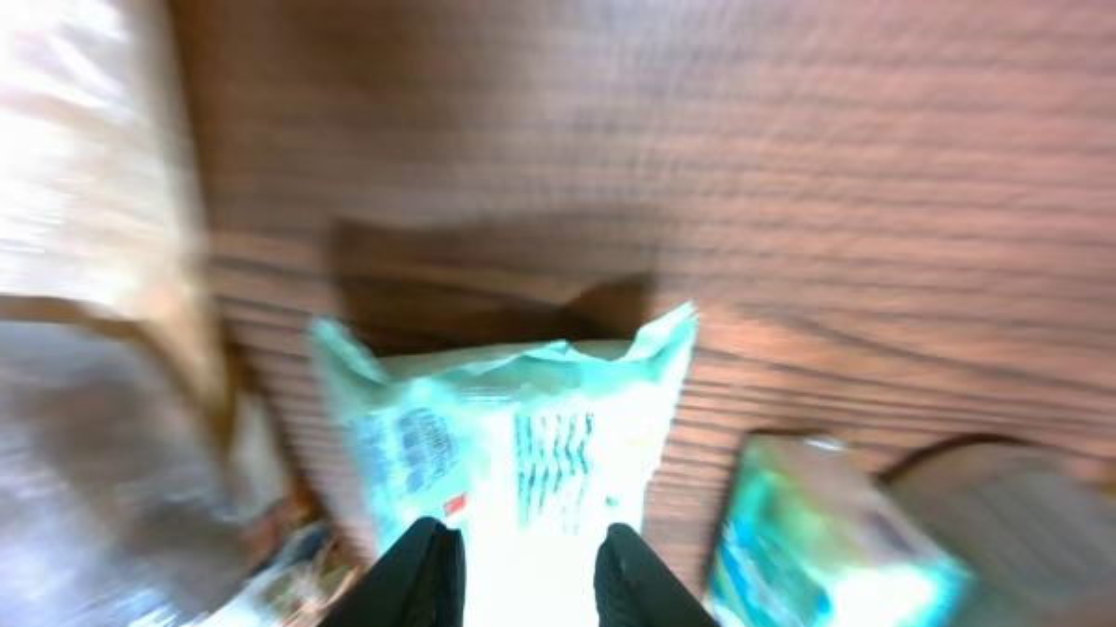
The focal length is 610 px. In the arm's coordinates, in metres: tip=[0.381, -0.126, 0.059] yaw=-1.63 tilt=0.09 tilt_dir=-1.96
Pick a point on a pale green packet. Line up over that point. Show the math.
Pale green packet: at (506, 436)
Going straight down, the gripper lands at: (504, 425)
Offset right in the picture: about 0.000 m
Offset up in the picture: about -0.003 m
Picture right, in the arm's axes = (cos(yaw), sin(yaw)) = (cos(-1.63), sin(-1.63)) = (-0.059, -0.998)
Picture up, in the arm's axes = (-sin(yaw), cos(yaw)) = (0.998, -0.059)
Move = offset right * picture right + offset up * picture up = 0.000 * (-0.059, -0.998) + (-0.003) * (0.998, -0.059) = (-0.003, 0.000) m
Goal = tip + move = (0.381, -0.126) + (-0.003, 0.000) = (0.378, -0.126) m
Distance to move = sqrt((-0.003)^2 + 0.000^2) = 0.003 m
Lined up to begin with (within 0.02 m)? 0.003 < 0.02, so yes
